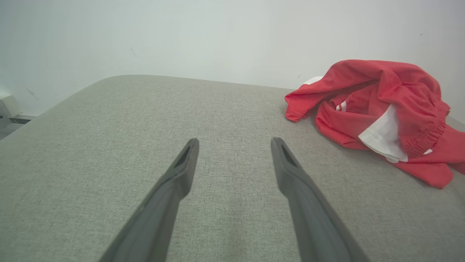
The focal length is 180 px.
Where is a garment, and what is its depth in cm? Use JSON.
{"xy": [381, 112], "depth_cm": 22.2}
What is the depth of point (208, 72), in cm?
64.8
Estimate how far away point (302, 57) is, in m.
0.617
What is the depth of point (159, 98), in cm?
35.3
